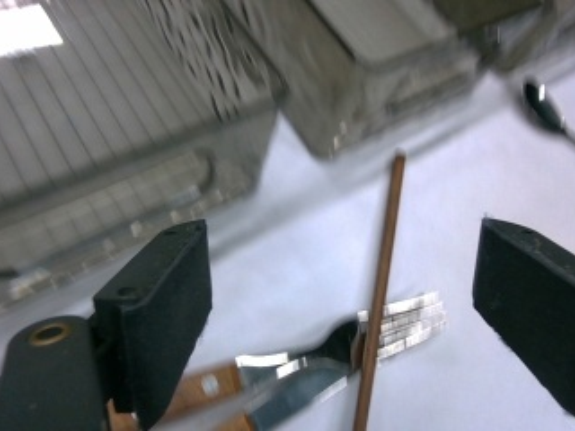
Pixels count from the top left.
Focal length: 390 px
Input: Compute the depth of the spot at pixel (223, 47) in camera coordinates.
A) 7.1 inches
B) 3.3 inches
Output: A)
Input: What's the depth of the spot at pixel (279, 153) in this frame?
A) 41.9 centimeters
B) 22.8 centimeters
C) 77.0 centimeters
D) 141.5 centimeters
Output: B)
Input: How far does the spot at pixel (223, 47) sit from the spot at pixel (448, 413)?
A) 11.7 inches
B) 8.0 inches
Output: B)
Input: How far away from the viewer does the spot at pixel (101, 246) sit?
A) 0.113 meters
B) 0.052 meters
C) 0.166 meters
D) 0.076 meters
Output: C)
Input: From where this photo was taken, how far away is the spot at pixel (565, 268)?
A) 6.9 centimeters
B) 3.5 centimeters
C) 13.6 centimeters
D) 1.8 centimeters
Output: A)
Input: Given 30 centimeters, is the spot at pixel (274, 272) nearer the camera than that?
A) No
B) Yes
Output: B)
